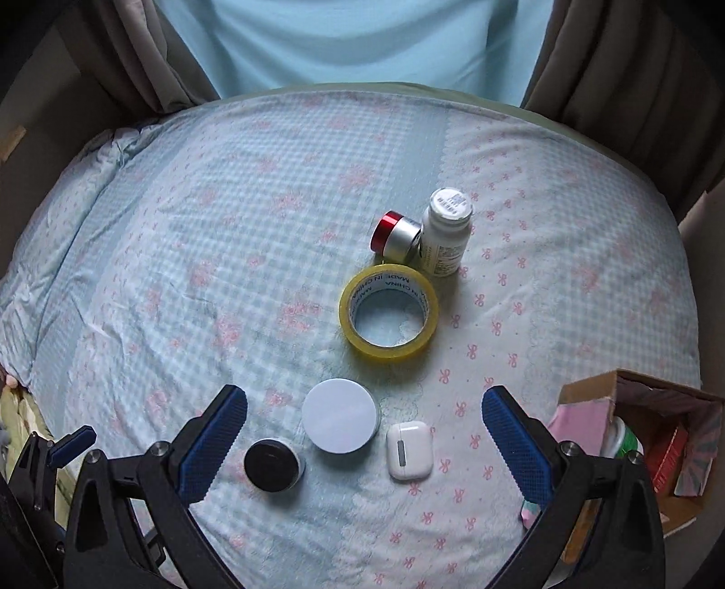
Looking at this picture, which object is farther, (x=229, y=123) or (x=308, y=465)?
(x=229, y=123)

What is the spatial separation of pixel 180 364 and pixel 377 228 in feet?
0.98

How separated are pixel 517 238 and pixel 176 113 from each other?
1078 millimetres

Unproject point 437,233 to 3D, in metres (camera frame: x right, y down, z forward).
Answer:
(0.067, -0.070, 0.241)

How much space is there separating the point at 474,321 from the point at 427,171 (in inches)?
9.08

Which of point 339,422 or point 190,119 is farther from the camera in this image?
point 190,119

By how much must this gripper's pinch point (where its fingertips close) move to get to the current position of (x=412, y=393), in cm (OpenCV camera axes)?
(4.9, 4.8, 14.2)

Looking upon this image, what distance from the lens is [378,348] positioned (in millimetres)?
253

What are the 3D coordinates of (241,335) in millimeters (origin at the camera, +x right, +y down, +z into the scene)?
(-145, 30, 308)

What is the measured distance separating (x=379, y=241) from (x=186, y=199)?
38.7cm

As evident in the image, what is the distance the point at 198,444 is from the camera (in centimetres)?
7.0

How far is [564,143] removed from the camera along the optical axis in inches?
14.25

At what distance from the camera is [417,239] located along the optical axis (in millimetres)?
285

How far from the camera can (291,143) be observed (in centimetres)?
42.5

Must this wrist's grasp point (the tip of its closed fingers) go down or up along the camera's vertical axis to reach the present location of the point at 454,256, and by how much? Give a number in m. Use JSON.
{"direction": "up", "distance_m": 0.091}

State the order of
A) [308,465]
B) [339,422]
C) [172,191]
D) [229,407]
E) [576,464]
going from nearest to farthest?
[576,464] → [229,407] → [339,422] → [308,465] → [172,191]

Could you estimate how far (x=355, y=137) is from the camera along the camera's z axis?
0.41m

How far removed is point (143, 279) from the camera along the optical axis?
0.36m

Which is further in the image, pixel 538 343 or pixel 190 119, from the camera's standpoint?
pixel 190 119

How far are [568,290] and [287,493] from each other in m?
0.41

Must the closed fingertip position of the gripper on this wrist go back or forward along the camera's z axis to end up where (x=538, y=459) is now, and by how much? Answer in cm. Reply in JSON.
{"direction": "back", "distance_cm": 6.6}

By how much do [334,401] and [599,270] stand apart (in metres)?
0.38

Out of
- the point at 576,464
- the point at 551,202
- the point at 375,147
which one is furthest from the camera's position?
the point at 375,147

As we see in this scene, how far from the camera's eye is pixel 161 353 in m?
0.31

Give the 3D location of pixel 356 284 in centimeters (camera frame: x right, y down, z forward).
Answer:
(-0.7, -2.5, 27.6)

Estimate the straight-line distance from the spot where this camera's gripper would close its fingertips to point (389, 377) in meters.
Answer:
0.15

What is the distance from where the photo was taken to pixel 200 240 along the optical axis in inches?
14.46
